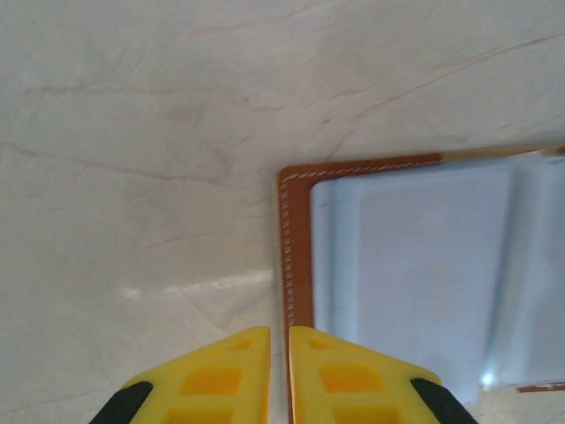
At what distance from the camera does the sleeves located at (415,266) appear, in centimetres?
The camera is 11.7 cm from the sleeves located at (415,266).
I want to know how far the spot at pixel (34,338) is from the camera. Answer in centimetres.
That's 11.0 cm.
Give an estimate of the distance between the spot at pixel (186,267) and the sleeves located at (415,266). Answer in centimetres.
~7.7 cm
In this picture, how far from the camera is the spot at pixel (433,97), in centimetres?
That's 11.2 cm.
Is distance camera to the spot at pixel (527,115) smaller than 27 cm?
Yes
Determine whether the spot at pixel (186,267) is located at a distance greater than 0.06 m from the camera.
Yes
